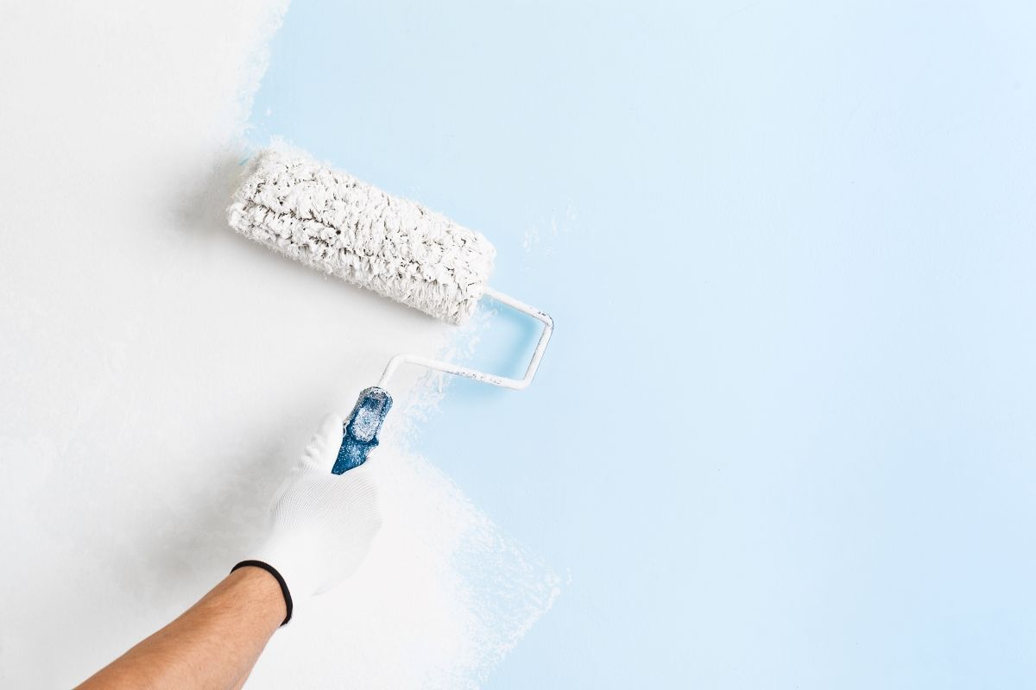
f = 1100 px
<question>Looking at the picture, what's the actual width of the paint roller (cm)? Leave out the unit.</question>
<answer>26.3</answer>
<question>Find the depth of the roller handle grip. Give it in cm. Leave out the unit.</question>
<answer>84.2</answer>
<question>7 centimeters of clearance, enough for the roller handle grip? Answer yes or no.</question>
<answer>Yes.</answer>
<question>Depth of the paint roller from the viewer (cm)? Leave out the unit.</question>
<answer>81.9</answer>
